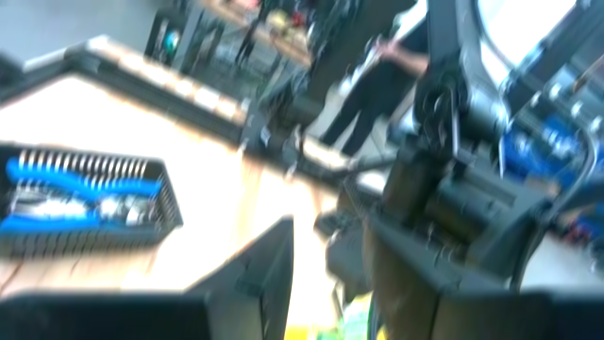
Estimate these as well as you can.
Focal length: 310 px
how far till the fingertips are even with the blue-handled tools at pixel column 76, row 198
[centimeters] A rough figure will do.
18
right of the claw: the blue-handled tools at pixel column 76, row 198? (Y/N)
N
